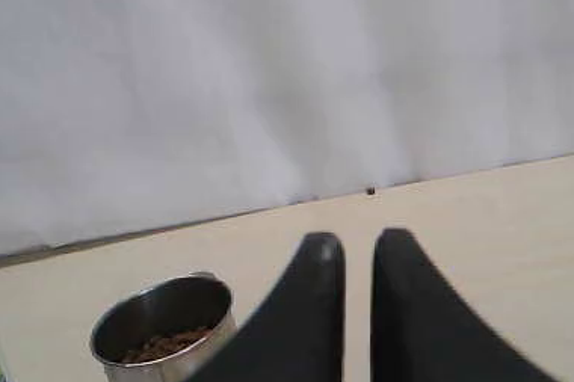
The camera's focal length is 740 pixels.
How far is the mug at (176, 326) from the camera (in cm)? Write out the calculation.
Physical span ≈ 8.4 cm
Endpoints: (104, 372), (231, 293)
Span in the image = √((231 − 104)² + (372 − 293)²) = 150 px
Distance = focal length × physical span / span in the image = 740 × 8.4 / 150 = 41.4 cm
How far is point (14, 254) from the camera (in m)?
0.742
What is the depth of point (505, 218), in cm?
62.2
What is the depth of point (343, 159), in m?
0.714
